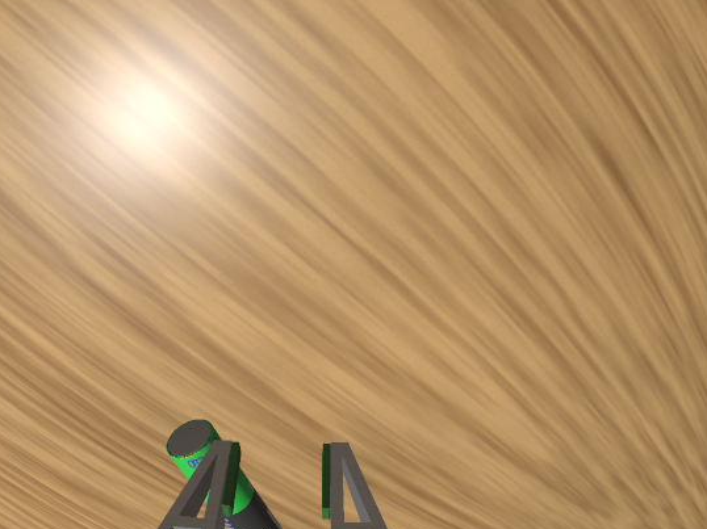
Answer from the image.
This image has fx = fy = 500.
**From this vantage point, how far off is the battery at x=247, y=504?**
Maybe 0.17 meters.

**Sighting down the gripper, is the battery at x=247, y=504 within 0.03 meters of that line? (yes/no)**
No

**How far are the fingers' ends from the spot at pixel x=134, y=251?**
Close to 0.07 meters.

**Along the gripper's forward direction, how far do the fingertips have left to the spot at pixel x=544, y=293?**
The spot at pixel x=544, y=293: 0.05 meters.

